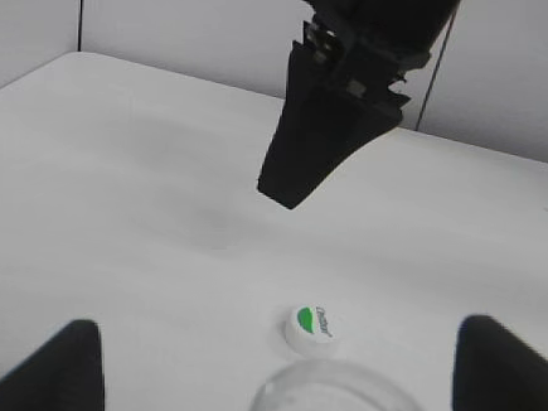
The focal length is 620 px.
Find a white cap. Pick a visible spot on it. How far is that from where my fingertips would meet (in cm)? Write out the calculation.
Where the fingertips would meet: at (279, 363), depth ≈ 12.0 cm
White cap: at (309, 330), depth ≈ 34.8 cm
Forward = object depth - fingertip depth = 34.8 - 12.0 = 22.8 cm
Right of the fingertips ≈ 2.2 cm
Down from the fingertips ≈ 4.9 cm
Straight-line distance = √(forward² + right² + down²) = √(22.8² + 2.2² + 4.9²) = 23.4 cm
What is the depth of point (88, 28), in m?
0.709
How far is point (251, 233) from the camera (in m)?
0.437
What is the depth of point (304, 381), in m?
0.326
